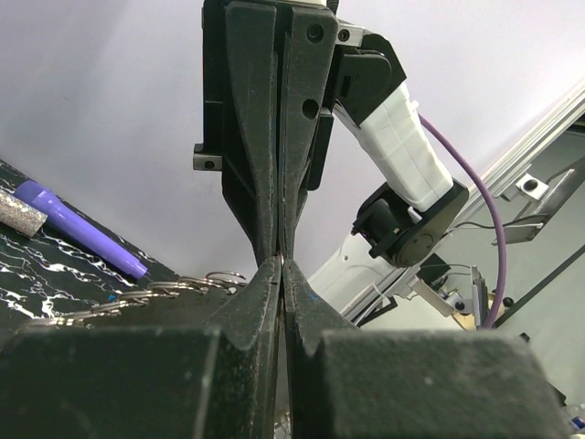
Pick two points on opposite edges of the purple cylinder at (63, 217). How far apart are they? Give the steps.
Physical span ≈ 23.2 cm
Edges: (21, 185), (140, 277)
Span in the image = √((140 − 21)² + (277 − 185)²) = 150 px
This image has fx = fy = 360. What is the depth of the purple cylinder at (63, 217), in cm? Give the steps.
Depth = focal length × physical span / span in the image = 360 × 23.2 / 150 = 55.7 cm
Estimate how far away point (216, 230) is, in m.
0.759
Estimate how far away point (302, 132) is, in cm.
16.5
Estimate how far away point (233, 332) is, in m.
0.074
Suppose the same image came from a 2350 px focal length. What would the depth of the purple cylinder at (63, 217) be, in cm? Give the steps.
Depth = focal length × physical span / span in the image = 2350 × 23.2 / 150 = 363.5 cm
